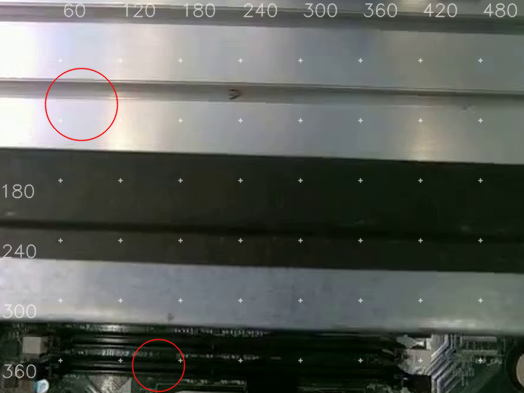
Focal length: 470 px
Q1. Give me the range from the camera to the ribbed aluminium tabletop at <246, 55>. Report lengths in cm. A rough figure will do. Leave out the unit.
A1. 24

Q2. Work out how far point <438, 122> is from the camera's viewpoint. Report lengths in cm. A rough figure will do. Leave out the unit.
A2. 24

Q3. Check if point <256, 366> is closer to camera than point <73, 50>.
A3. Yes

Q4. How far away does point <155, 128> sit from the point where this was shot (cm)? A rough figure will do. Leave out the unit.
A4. 23

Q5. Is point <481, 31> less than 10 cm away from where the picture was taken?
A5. No

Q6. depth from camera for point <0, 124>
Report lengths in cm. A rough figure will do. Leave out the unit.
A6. 23

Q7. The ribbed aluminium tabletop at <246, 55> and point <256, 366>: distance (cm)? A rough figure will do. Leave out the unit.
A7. 15

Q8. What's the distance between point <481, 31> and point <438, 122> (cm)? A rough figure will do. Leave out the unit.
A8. 6

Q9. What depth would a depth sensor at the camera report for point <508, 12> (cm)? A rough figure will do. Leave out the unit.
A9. 25

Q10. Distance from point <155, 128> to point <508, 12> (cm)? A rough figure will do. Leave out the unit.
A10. 19

